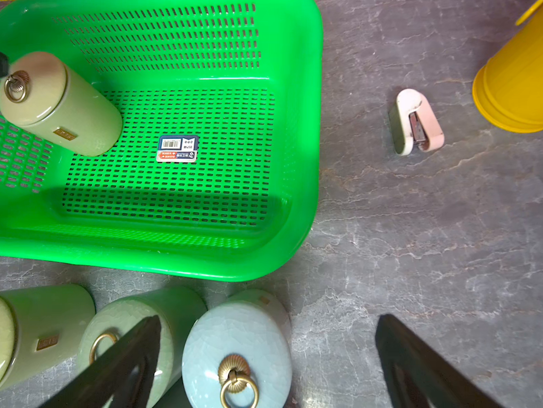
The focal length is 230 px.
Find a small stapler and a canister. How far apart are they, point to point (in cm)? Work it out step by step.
Small stapler: at (415, 121), depth ≈ 25.1 cm
Canister: at (58, 106), depth ≈ 23.7 cm
Difference in the image plane ≈ 38.1 cm
Depth difference = 25.1 − 23.7 = 1.4 cm
Distance = √(difference in the image plane² + depth difference²) = √(38.1² + 1.4²) = 38.1 cm
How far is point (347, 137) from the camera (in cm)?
27.8
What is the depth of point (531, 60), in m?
0.202
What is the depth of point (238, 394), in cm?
15.2
